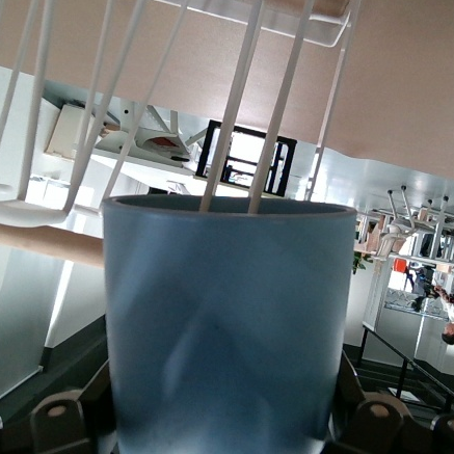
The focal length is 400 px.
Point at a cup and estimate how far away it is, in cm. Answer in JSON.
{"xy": [227, 298], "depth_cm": 9.3}
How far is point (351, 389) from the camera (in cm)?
12.3
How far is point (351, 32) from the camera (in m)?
0.223
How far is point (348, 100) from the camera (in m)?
0.373
